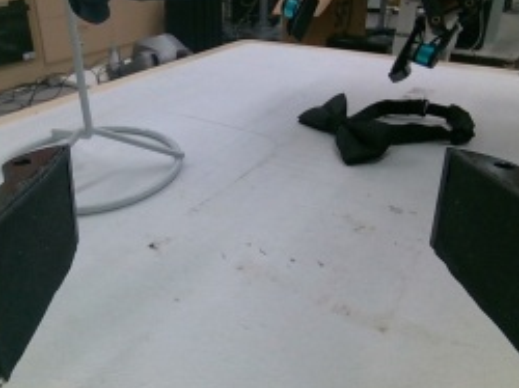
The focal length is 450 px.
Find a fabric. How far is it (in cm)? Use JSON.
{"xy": [366, 135], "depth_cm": 33.5}
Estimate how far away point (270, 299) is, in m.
0.21
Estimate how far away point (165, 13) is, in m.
3.40
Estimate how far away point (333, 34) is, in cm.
231.2
